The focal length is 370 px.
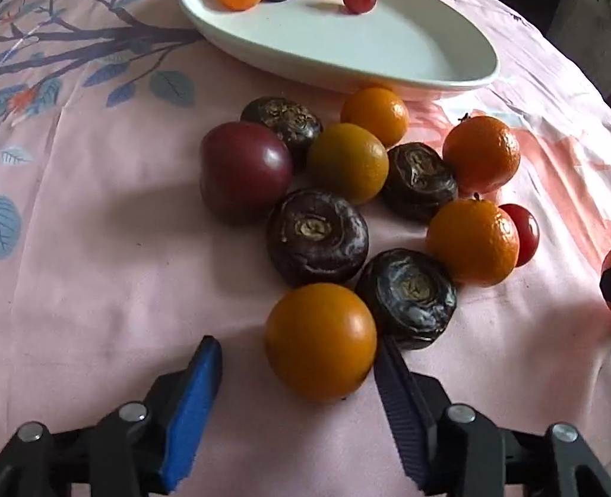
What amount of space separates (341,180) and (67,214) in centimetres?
12.4

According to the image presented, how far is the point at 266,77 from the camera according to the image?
0.212m

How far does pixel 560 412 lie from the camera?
0.410ft

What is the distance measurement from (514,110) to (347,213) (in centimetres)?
21.8

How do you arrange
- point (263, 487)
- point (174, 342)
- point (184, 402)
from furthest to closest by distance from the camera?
point (174, 342), point (263, 487), point (184, 402)

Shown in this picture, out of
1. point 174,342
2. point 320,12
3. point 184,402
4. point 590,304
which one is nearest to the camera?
point 184,402

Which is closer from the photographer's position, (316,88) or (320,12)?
(316,88)

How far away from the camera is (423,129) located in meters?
0.212

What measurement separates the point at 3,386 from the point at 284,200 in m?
0.138

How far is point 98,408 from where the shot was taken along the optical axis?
104 mm

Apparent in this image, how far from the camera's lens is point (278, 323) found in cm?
10.9

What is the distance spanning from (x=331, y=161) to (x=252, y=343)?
0.260 ft

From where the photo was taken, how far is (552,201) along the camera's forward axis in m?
0.204

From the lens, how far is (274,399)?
11.8 centimetres

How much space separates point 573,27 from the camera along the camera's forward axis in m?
1.045

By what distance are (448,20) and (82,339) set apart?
0.374 m

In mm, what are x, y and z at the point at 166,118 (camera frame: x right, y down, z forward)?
(-76, -72, 182)

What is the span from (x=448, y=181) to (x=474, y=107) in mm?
123

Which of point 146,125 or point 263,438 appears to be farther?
point 146,125

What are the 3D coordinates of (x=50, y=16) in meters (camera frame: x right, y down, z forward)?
(-0.257, -0.237, 0.246)

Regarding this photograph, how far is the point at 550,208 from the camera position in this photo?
0.200m

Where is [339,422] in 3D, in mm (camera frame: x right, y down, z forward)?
(12, 61, 117)

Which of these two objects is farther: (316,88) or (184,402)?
(316,88)
